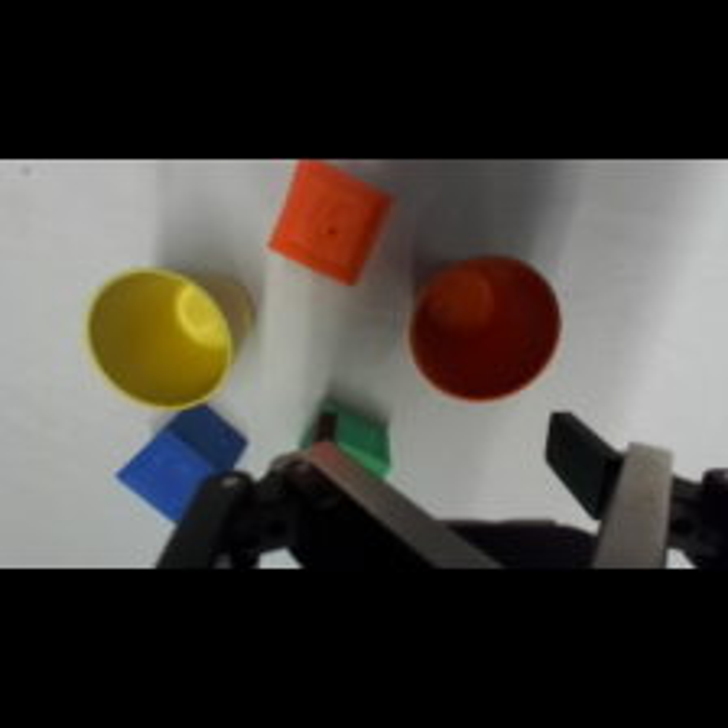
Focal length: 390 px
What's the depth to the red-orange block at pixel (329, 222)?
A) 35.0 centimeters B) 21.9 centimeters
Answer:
B) 21.9 centimeters
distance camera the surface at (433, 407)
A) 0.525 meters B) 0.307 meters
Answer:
B) 0.307 meters
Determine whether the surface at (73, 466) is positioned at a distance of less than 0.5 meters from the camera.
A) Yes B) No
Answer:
A) Yes
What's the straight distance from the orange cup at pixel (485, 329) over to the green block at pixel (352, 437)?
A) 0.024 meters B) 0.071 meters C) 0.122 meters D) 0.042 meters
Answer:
C) 0.122 meters
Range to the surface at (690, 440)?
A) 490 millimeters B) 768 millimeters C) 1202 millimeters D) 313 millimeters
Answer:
D) 313 millimeters
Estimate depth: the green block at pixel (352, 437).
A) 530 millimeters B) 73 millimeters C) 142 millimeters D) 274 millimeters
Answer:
D) 274 millimeters
